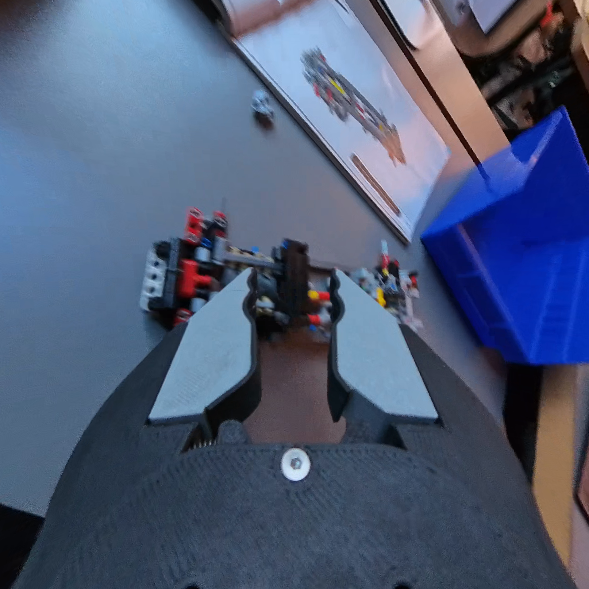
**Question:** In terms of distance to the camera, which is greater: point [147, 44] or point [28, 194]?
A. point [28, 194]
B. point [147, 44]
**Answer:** B. point [147, 44]

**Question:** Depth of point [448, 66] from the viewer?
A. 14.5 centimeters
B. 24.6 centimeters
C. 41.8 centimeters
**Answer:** C. 41.8 centimeters

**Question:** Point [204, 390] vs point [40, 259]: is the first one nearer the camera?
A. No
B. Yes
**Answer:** B. Yes

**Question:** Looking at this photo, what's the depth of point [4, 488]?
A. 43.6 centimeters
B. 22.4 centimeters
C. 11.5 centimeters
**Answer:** C. 11.5 centimeters

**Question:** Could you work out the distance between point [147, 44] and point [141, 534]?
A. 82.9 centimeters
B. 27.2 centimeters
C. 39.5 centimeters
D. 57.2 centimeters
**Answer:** B. 27.2 centimeters

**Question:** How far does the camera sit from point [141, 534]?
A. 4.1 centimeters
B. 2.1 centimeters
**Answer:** A. 4.1 centimeters

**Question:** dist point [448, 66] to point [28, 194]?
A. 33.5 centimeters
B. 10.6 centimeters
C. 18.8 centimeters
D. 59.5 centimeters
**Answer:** D. 59.5 centimeters

